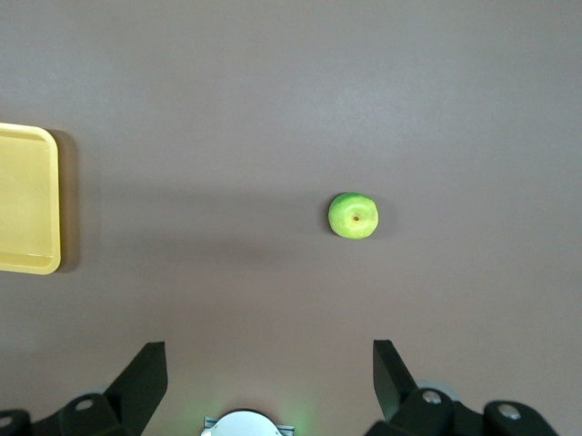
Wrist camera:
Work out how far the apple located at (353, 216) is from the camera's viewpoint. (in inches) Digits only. 22.1
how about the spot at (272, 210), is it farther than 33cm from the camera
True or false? True.
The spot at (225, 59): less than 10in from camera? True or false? False.
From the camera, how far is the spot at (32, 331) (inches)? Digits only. 27.4
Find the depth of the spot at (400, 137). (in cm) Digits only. 59.6
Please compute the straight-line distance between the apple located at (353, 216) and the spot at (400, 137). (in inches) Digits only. 6.4
